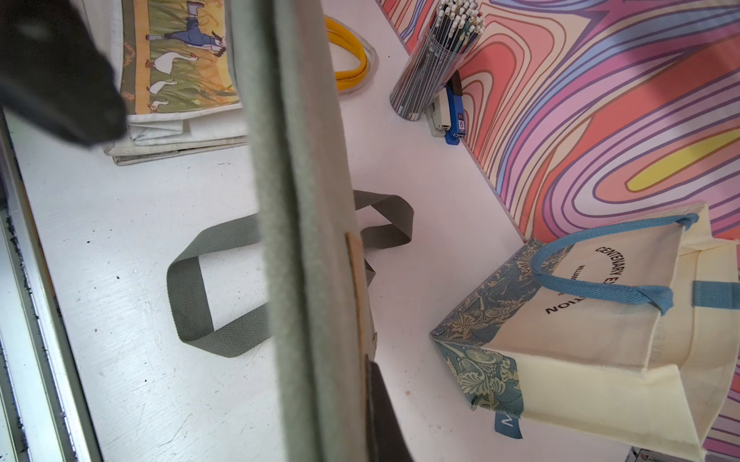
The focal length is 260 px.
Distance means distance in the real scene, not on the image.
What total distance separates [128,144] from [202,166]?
87 millimetres

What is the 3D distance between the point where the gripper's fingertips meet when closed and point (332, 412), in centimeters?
4.7

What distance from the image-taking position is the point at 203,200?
0.374m

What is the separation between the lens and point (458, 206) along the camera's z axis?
52.7 centimetres

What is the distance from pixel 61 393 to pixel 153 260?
0.479 ft

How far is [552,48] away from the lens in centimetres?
44.5

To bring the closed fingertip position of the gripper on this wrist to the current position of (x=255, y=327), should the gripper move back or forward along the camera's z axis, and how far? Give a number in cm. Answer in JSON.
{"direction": "forward", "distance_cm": 24.9}

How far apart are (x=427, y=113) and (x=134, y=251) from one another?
57.5 centimetres

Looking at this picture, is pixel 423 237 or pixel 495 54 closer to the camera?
pixel 423 237

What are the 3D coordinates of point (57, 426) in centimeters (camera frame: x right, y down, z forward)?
(-30.4, 18.5, 26.1)

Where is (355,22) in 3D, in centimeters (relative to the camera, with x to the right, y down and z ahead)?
(-0.6, -45.4, 60.5)

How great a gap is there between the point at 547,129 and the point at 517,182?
0.111 meters

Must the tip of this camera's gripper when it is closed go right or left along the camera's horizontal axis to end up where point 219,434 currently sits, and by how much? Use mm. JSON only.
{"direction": "left", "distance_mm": 161}

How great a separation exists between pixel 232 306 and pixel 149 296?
0.312 ft

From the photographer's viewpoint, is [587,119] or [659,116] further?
[587,119]

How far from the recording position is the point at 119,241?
0.327 m

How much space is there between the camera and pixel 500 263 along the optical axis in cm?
51.5

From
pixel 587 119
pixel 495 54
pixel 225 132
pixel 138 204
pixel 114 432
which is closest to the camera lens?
pixel 114 432

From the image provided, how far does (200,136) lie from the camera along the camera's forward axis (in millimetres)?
385

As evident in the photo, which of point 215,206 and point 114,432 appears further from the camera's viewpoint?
point 215,206

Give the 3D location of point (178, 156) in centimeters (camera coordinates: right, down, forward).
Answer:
(-26.5, -10.2, 38.3)

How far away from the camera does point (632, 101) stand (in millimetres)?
392

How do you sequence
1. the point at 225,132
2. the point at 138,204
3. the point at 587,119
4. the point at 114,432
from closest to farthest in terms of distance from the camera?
the point at 114,432 → the point at 138,204 → the point at 225,132 → the point at 587,119

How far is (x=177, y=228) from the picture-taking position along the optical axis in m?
0.352

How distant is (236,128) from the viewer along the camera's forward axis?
40.3cm

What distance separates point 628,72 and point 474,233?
312 mm

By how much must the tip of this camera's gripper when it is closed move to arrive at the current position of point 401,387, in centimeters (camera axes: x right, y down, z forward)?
(6.4, 16.3, 28.3)
